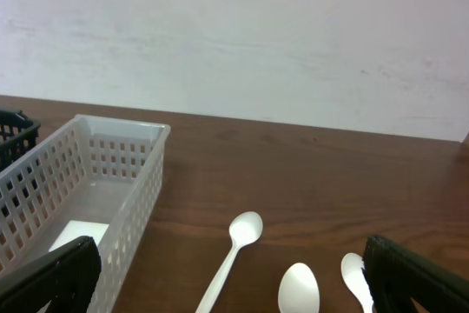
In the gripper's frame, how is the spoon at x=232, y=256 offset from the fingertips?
0.6 cm right; 15.2 cm down; 15.8 cm forward
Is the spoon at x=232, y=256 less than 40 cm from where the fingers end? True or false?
true
